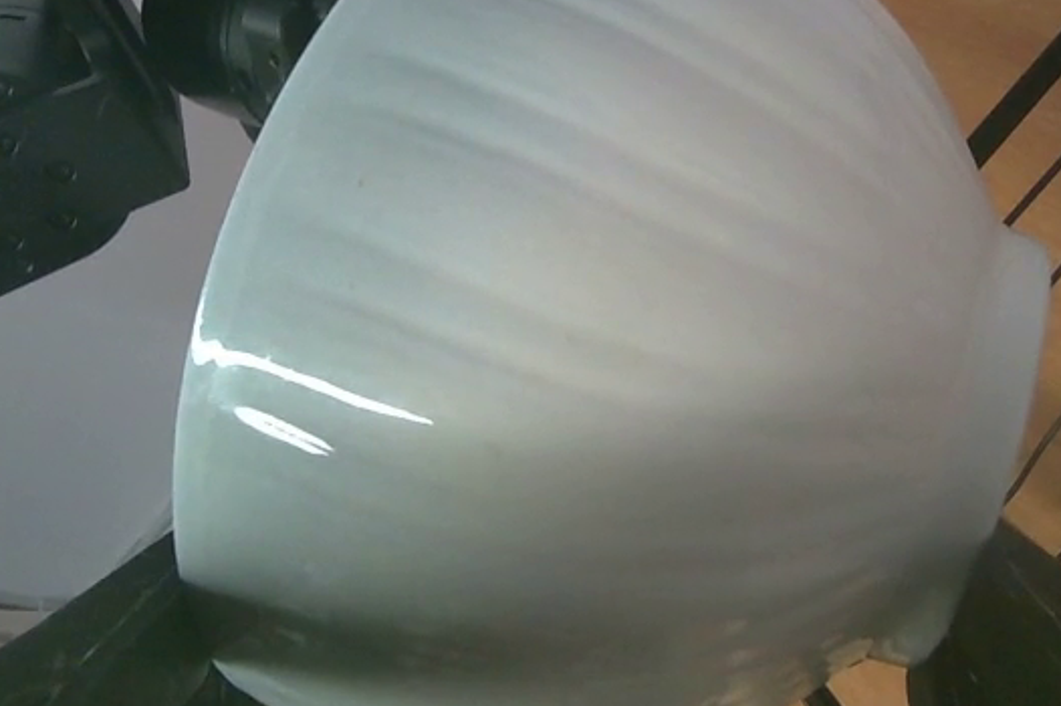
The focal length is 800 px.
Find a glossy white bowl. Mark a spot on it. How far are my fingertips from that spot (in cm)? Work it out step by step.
Where the fingertips would meet: pixel (586, 531), depth ≈ 9.5 cm
Glossy white bowl: pixel (616, 351), depth ≈ 6.3 cm
Ahead = object depth − fingertip depth = 6.3 − 9.5 = -3.2 cm
Right of the fingertips ≈ 0.2 cm
Down from the fingertips ≈ -2.6 cm
Total distance = √(ahead² + right² + down²) = √((-3.2)² + 0.2² + (-2.6)²) = 4.1 cm
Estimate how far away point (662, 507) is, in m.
0.064
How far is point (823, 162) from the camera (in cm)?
7.2
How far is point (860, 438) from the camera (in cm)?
7.0
